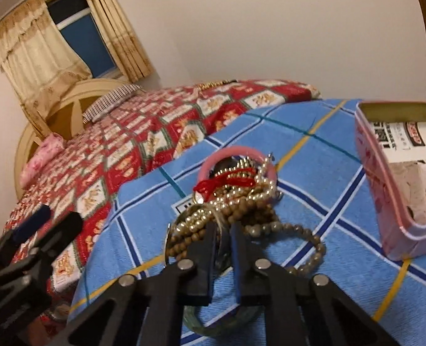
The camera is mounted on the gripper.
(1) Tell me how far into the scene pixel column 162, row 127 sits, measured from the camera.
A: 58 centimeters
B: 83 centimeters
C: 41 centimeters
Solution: C
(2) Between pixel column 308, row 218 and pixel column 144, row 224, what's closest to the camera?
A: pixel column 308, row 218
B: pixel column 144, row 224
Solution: A
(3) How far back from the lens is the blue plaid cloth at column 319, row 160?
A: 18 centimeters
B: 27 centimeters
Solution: A
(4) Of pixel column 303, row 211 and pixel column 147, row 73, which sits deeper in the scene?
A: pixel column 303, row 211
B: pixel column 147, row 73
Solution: B
